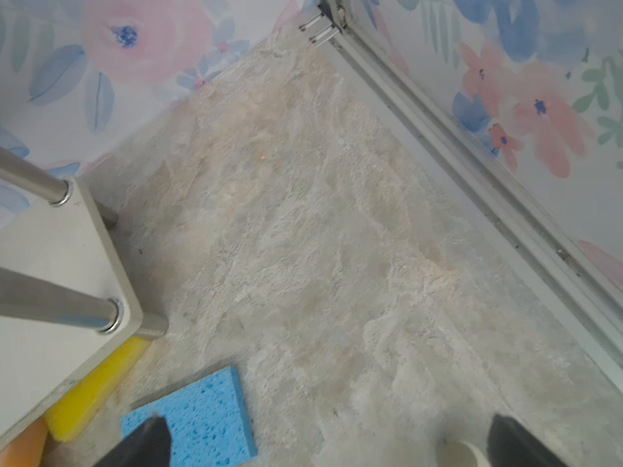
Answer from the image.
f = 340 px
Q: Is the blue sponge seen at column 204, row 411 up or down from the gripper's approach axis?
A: In the gripper's own frame, pointing straight at the blue sponge seen at column 204, row 411 requires the gripper to move down.
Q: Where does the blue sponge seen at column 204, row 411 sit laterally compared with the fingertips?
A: The left/right gap between the gripper fingers and the blue sponge seen at column 204, row 411 measures 11.0 centimeters to the left.
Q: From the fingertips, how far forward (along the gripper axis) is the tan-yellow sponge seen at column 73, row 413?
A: Along the tool axis, the tan-yellow sponge seen at column 73, row 413 sits beyond the tool tip by 17.0 centimeters.
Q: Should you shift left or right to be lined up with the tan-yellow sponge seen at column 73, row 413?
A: The tan-yellow sponge seen at column 73, row 413 lies to the gripper's left.
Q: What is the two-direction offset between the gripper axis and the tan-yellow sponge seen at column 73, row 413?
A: The sideways and vertical offset from the gripper's axis to the tan-yellow sponge seen at column 73, row 413 is 24.9 centimeters to the left and 20.5 centimeters down.
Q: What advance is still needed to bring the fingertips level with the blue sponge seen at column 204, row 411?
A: The axial distance from the jaws to the blue sponge seen at column 204, row 411 is 15.1 centimeters.
